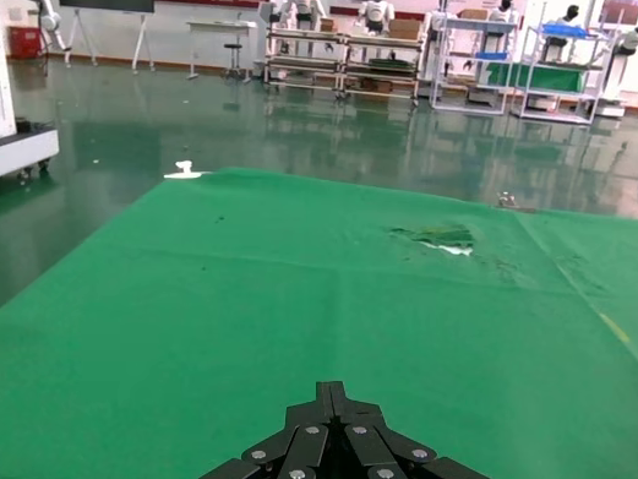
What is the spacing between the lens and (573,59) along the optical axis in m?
5.06

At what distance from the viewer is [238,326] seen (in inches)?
16.43

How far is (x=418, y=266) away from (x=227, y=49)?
5785mm

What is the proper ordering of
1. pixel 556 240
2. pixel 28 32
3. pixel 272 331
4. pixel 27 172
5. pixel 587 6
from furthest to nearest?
pixel 28 32 → pixel 587 6 → pixel 27 172 → pixel 556 240 → pixel 272 331

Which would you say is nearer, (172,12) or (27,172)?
(27,172)

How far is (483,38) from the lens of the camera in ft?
16.38

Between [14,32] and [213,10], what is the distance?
236.0 cm

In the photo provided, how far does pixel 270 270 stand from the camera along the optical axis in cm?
51.4

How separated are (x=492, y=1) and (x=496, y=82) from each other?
86.7 centimetres

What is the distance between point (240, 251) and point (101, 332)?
0.618 ft

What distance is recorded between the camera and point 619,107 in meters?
5.30

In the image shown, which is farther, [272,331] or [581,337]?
[581,337]

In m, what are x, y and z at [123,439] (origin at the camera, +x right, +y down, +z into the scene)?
(-0.122, 0.124, 0.300)

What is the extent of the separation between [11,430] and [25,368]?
0.06 m

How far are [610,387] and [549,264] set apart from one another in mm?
226

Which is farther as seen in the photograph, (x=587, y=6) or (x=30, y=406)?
(x=587, y=6)

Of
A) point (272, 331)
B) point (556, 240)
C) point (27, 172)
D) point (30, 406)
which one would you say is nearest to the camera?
point (30, 406)

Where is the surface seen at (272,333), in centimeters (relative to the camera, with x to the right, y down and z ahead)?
(-4.0, 8.0, 41.3)

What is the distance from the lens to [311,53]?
17.873 feet

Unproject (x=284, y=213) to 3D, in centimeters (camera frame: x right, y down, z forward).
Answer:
(-4.7, -3.5, 65.6)

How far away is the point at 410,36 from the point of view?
17.262 feet

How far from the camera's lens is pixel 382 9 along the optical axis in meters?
5.20

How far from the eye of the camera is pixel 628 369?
41.1 cm
